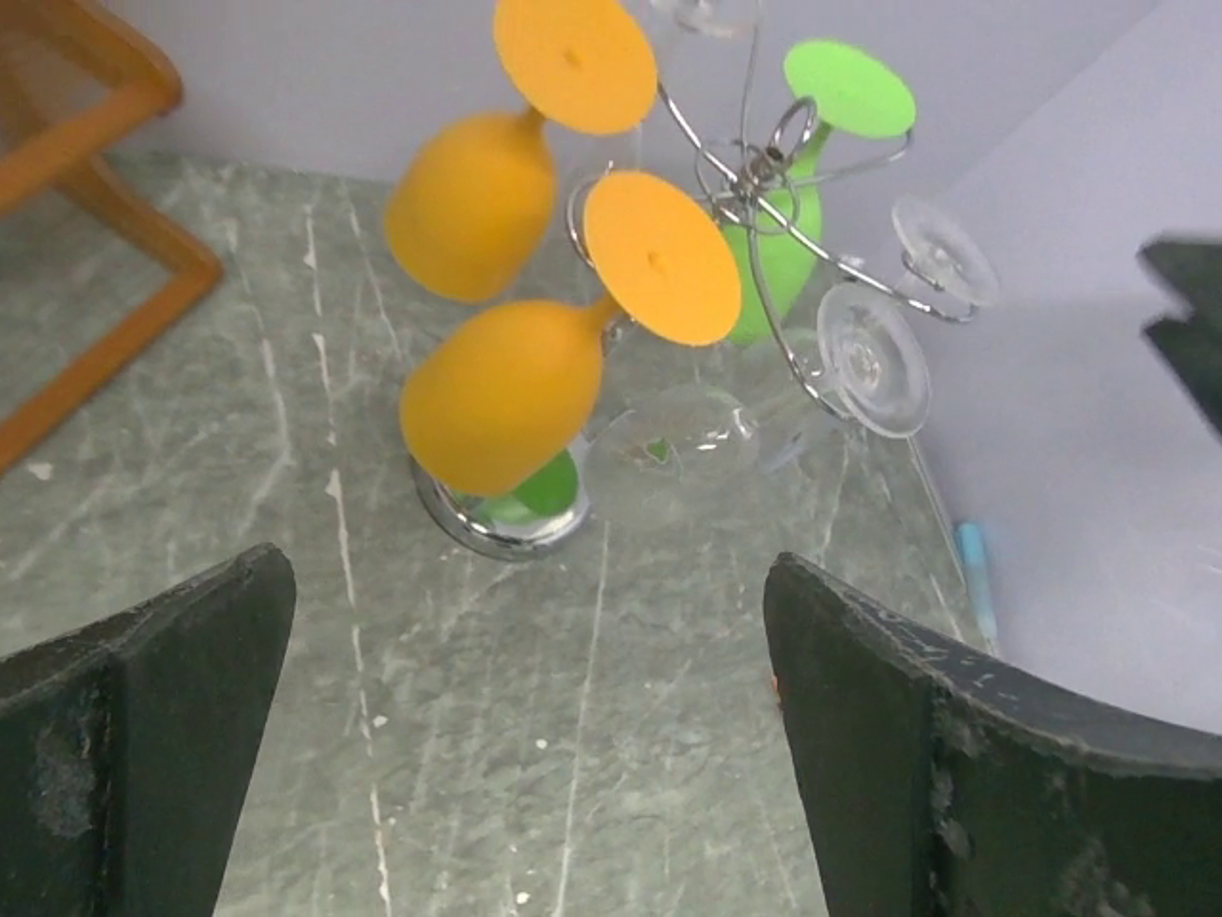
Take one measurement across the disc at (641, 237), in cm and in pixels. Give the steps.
Real size: about 7.4 cm
Opposite edges: (592, 188), (731, 327)
Size in pixels = sqrt((731 - 592)^2 + (327 - 188)^2) = 197 px
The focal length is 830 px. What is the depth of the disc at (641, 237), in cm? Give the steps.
Distance = focal length * real size / size in pixels = 830 * 7.4 / 197 = 31.2 cm
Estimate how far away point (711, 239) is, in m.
0.33
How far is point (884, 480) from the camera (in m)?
0.82
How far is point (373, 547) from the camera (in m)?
0.57
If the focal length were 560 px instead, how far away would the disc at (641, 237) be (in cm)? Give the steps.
Distance = focal length * real size / size in pixels = 560 * 7.4 / 197 = 21.0 cm
